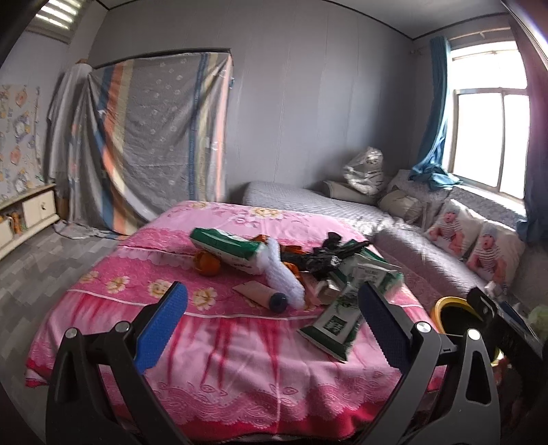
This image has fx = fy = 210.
Query: How far does the camera sit from the flat beige tube?
Result: 320 millimeters.
Query: Jaw opening for the flat beige tube?
Result: 33 millimeters.
Query: Between the flat green packet and the glossy green-and-white wrapper, what's closest to the camera?
Result: The flat green packet.
Query: What depth does the camera see the orange fruit at?
Result: 373 millimeters.
Query: please estimate depth for the pink floral cloth
Result: 224 millimeters.
